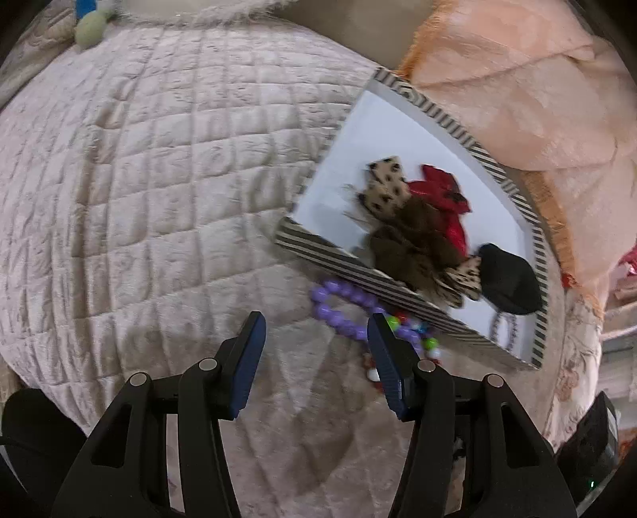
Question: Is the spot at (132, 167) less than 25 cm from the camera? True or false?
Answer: true

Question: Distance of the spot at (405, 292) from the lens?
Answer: 13.0 cm

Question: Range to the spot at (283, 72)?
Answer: 20.2 cm

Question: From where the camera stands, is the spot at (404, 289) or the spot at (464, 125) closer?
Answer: the spot at (404, 289)

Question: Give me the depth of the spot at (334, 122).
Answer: 20.1 cm

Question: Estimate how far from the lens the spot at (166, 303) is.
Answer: 11.5 cm

